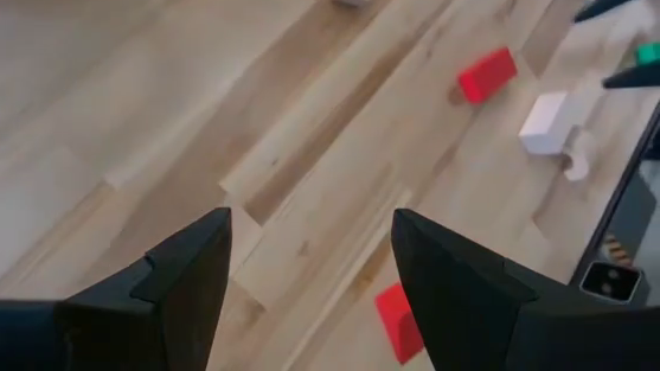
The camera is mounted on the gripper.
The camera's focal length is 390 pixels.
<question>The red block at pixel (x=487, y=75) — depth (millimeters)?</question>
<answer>I'd estimate 357 mm.</answer>
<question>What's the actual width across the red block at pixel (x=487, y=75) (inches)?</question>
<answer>It's about 1.4 in across.</answer>
